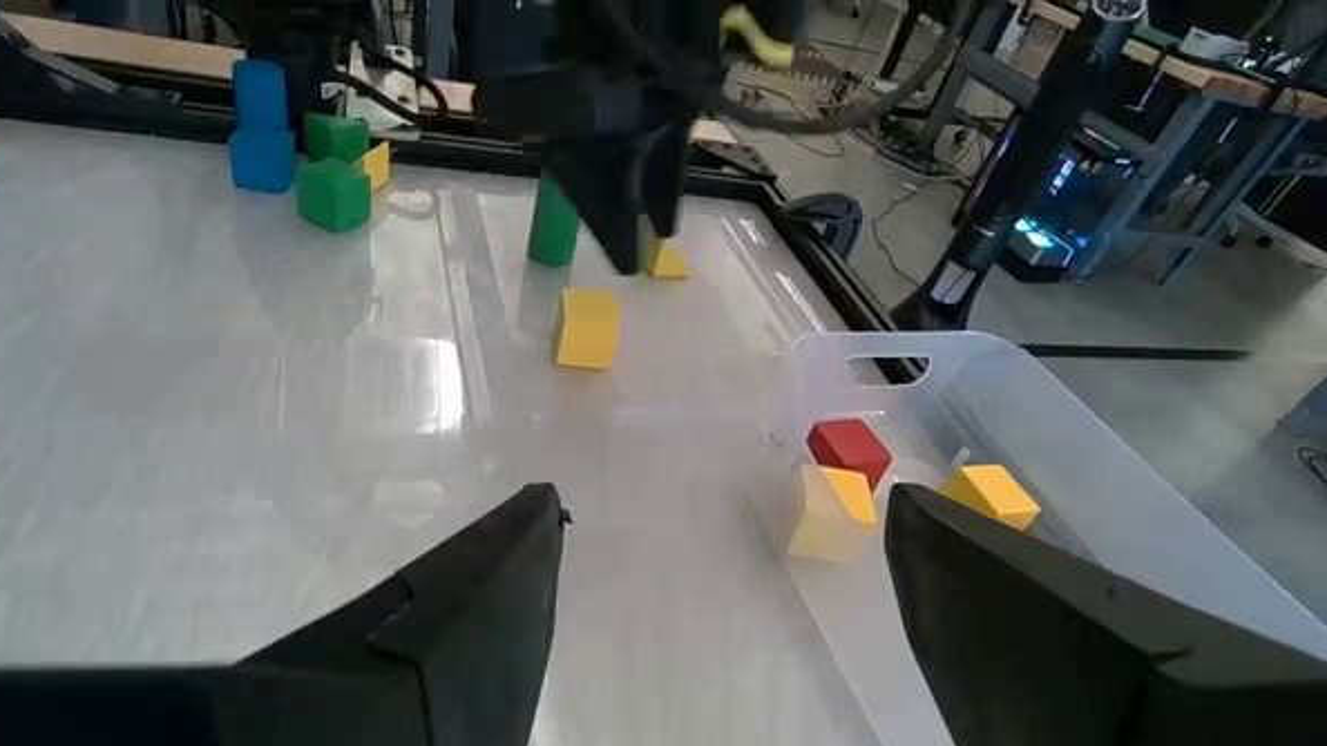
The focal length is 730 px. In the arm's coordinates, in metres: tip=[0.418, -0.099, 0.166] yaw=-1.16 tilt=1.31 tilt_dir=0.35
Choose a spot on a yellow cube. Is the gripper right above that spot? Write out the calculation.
Yellow cube: at (586, 333)
Where the gripper would land: below the image
Gap right in the image ~ -0.014 m
Gap up in the image ~ 0.259 m
Image right, in the arm's axes = (cos(yaw), sin(yaw)) = (cos(-1.16), sin(-1.16)) = (0.399, -0.917)
Image up, in the arm's axes = (-sin(yaw), cos(yaw)) = (0.917, 0.399)
Move = gap right * image right + gap up * image up = -0.014 * (0.399, -0.917) + 0.259 * (0.917, 0.399) = (0.232, 0.116) m
Goal = tip + move = (0.418, -0.099) + (0.232, 0.116) = (0.650, 0.017) m
Length of the move = sqrt(0.232**2 + 0.116**2) = 0.259 m
Lined up (within 0.02 m)? 0.259 >= 0.02, so no
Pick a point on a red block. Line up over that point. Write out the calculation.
Red block: at (843, 445)
Where the gripper would land: below the image
Gap right in the image ~ 0.113 m
Gap up in the image ~ 0.191 m
Image right, in the arm's axes = (cos(yaw), sin(yaw)) = (cos(-1.16), sin(-1.16)) = (0.399, -0.917)
Image up, in the arm's axes = (-sin(yaw), cos(yaw)) = (0.917, 0.399)
Move = gap right * image right + gap up * image up = 0.113 * (0.399, -0.917) + 0.191 * (0.917, 0.399) = (0.220, -0.027) m
Goal = tip + move = (0.418, -0.099) + (0.220, -0.027) = (0.638, -0.126) m
Length of the move = sqrt(0.220**2 + (-0.027)**2) = 0.222 m
Already lined up (within 0.02 m)? 0.222 >= 0.02, so no
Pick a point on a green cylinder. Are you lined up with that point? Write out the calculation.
Green cylinder: at (546, 246)
Where the gripper would land: below the image
Gap right in the image ~ -0.047 m
Gap up in the image ~ 0.361 m
Image right, in the arm's axes = (cos(yaw), sin(yaw)) = (cos(-1.16), sin(-1.16)) = (0.399, -0.917)
Image up, in the arm's axes = (-sin(yaw), cos(yaw)) = (0.917, 0.399)
Move = gap right * image right + gap up * image up = -0.047 * (0.399, -0.917) + 0.361 * (0.917, 0.399) = (0.312, 0.187) m
Goal = tip + move = (0.418, -0.099) + (0.312, 0.187) = (0.730, 0.088) m
Length of the move = sqrt(0.312**2 + 0.187**2) = 0.364 m
Lined up (within 0.02 m)? 0.364 >= 0.02, so no
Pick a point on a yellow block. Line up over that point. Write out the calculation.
Yellow block: at (984, 488)
Where the gripper would land: below the image
Gap right in the image ~ 0.183 m
Gap up in the image ~ 0.181 m
Image right, in the arm's axes = (cos(yaw), sin(yaw)) = (cos(-1.16), sin(-1.16)) = (0.399, -0.917)
Image up, in the arm's axes = (-sin(yaw), cos(yaw)) = (0.917, 0.399)
Move = gap right * image right + gap up * image up = 0.183 * (0.399, -0.917) + 0.181 * (0.917, 0.399) = (0.239, -0.096) m
Goal = tip + move = (0.418, -0.099) + (0.239, -0.096) = (0.657, -0.195) m
Length of the move = sqrt(0.239**2 + (-0.096)**2) = 0.258 m
Already lined up (within 0.02 m)? 0.258 >= 0.02, so no
